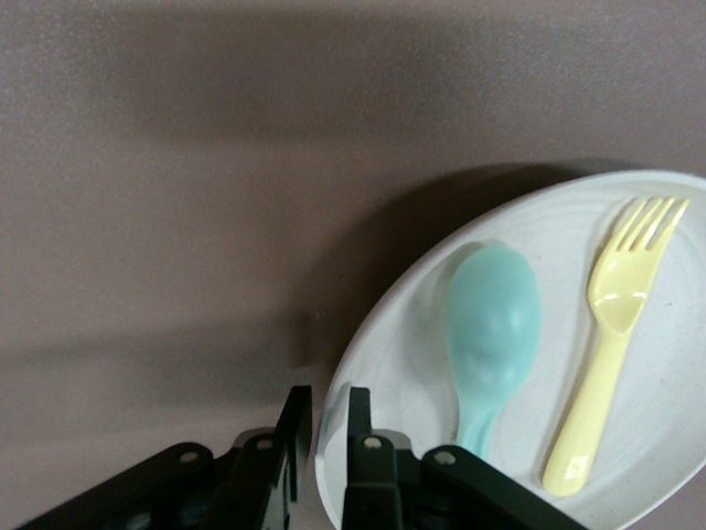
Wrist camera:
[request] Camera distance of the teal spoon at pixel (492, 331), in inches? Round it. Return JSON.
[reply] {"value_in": 6}
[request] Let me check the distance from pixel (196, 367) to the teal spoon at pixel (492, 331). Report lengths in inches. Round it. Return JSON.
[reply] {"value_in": 4}
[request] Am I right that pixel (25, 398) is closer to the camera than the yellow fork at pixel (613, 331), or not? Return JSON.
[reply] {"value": true}
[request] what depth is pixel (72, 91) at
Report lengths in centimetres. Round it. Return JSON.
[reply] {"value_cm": 11}
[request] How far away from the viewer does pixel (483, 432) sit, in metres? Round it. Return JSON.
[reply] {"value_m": 0.18}
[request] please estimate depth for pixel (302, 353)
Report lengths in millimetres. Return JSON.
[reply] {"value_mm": 159}
